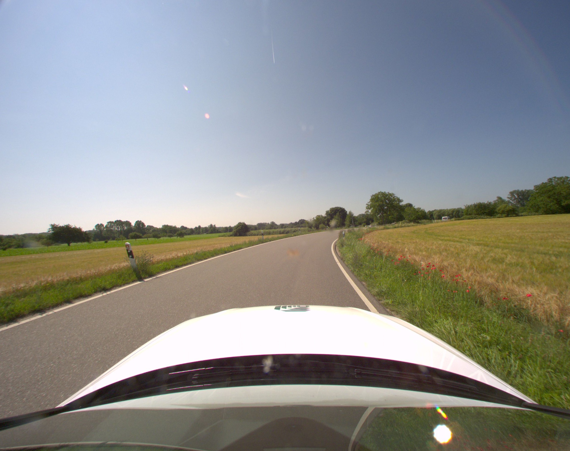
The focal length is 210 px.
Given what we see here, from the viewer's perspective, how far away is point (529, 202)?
77.2 metres

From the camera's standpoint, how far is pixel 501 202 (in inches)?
3127

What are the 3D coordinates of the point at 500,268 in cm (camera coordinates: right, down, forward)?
(578, 121, 583)

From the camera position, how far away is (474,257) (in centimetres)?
800

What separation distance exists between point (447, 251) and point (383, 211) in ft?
222

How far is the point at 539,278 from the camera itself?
498 cm

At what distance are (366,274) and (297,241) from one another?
13605 millimetres

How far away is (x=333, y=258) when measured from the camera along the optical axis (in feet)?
31.4

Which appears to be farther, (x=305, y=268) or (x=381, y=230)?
(x=381, y=230)

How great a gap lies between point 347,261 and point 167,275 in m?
6.60

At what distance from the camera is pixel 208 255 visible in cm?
1030

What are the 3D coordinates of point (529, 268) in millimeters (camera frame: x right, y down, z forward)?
(6915, 1250, 6137)

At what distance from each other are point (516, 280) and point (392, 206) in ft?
240

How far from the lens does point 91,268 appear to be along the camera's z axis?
1081 centimetres

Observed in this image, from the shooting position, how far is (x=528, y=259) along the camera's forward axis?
23.8 ft

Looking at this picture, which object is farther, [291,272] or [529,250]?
[529,250]

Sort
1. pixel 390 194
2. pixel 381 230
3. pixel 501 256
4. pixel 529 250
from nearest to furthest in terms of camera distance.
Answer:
pixel 501 256 < pixel 529 250 < pixel 381 230 < pixel 390 194

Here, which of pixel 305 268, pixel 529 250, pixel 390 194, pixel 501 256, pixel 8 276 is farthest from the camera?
pixel 390 194

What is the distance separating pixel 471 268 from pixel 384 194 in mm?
71515

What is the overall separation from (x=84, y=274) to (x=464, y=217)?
9667cm

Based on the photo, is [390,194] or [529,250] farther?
[390,194]

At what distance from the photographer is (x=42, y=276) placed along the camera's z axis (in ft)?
30.2

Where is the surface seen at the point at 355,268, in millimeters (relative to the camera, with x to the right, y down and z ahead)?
(2192, 1457, 7058)
